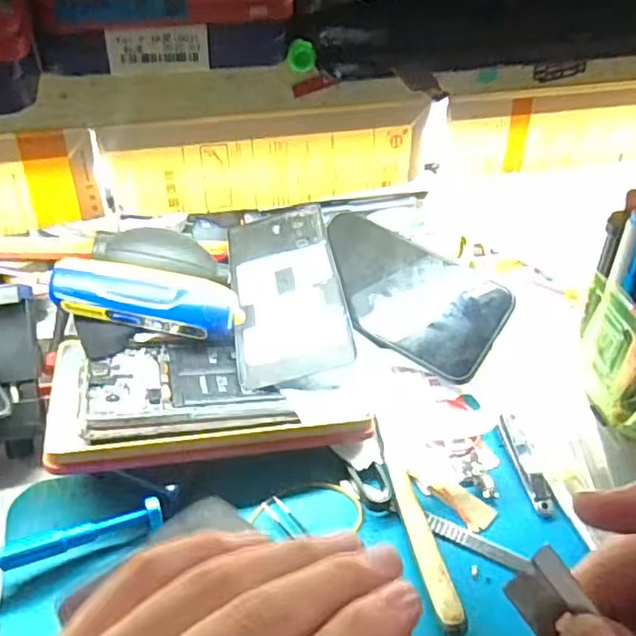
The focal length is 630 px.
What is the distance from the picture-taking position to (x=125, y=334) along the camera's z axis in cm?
40.1

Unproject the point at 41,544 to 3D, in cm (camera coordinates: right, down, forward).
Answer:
(-13.5, 11.0, 30.6)

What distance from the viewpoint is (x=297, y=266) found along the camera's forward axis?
437mm

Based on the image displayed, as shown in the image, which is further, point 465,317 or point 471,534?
point 465,317

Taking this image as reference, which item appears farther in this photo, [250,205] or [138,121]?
[250,205]

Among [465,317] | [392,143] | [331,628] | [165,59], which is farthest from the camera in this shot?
[465,317]

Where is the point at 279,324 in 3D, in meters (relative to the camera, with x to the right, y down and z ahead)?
(-0.025, 0.004, 0.407)

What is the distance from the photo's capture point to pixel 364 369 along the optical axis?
1.360ft

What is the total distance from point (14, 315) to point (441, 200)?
303 mm

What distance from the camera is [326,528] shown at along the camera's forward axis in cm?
34.0

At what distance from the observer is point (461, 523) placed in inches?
13.48

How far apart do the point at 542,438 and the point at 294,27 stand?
275mm

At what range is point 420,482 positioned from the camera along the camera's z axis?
360 millimetres

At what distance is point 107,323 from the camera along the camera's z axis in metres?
0.396

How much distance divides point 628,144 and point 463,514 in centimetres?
22.9

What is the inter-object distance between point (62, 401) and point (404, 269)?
9.19 inches

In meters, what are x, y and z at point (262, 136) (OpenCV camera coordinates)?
(-0.027, -0.087, 0.302)

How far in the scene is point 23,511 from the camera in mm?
341

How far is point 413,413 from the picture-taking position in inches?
15.54

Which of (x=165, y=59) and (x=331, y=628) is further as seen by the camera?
(x=165, y=59)

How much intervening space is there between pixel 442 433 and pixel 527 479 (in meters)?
0.055

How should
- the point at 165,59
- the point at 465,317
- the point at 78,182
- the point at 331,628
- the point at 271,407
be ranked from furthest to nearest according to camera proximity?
1. the point at 465,317
2. the point at 271,407
3. the point at 78,182
4. the point at 165,59
5. the point at 331,628

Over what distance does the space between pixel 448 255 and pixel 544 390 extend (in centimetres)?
13.2
